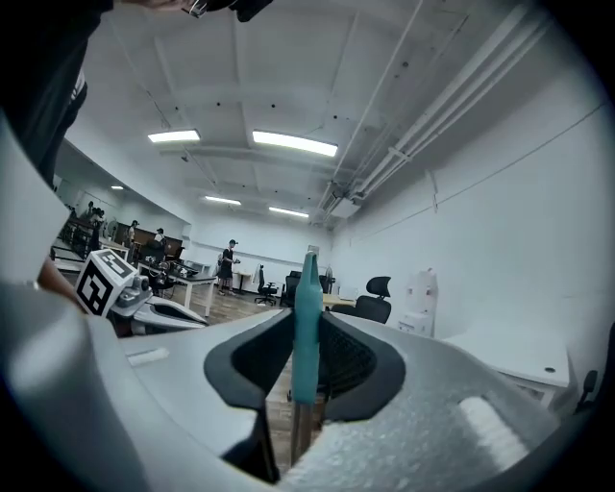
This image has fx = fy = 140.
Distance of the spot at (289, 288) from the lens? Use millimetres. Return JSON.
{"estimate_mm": 3513}
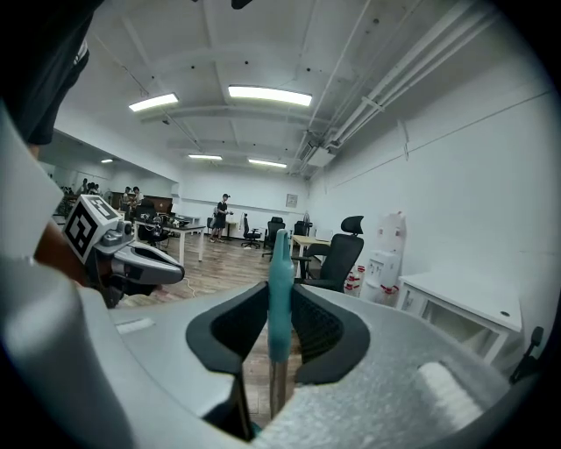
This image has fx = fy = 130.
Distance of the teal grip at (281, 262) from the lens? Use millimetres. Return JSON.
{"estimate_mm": 99}
